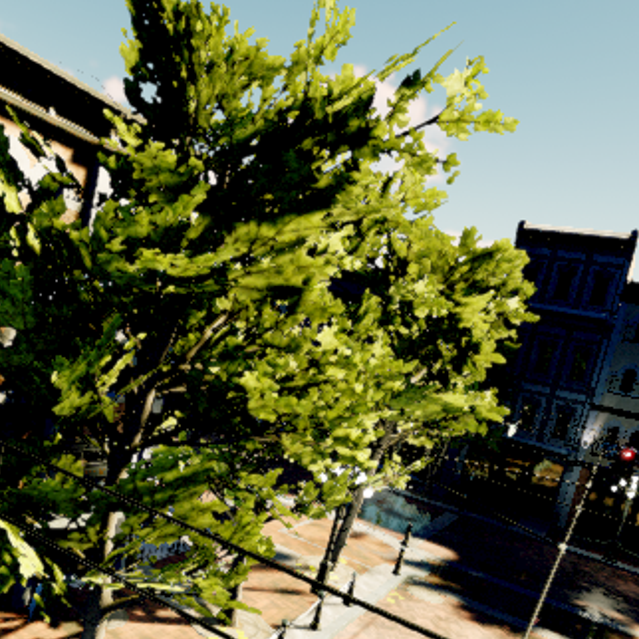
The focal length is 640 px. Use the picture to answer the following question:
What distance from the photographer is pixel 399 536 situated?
23.8 metres

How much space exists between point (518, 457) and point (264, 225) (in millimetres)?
27902

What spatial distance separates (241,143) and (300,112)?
25.7 inches

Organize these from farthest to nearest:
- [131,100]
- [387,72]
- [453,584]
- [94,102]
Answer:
1. [453,584]
2. [94,102]
3. [131,100]
4. [387,72]

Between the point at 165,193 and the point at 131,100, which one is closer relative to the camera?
the point at 165,193

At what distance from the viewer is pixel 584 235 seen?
1322 inches

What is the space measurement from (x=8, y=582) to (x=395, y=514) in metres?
22.9

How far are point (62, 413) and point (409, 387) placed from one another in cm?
1106

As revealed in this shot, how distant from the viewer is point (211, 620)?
42.7ft

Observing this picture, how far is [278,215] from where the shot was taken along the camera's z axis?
282 inches

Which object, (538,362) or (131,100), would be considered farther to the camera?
(538,362)

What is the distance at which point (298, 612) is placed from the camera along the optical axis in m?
14.7

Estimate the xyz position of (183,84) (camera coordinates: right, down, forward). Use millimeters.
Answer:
(-1471, -2432, 6818)

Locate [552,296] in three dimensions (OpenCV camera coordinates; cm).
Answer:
(1139, -92, 3418)

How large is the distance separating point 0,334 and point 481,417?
454 inches

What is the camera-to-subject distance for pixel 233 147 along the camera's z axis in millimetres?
6319

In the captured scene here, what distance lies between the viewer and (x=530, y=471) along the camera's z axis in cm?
3325

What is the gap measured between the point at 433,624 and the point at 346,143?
13.9 metres

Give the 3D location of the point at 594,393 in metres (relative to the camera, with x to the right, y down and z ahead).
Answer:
(13.00, 3.81, 32.69)

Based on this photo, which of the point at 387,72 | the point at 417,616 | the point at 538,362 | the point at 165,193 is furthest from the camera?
the point at 538,362

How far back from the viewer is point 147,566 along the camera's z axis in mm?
14892

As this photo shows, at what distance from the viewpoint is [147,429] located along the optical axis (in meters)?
8.25

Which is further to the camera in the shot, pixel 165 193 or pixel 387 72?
pixel 165 193
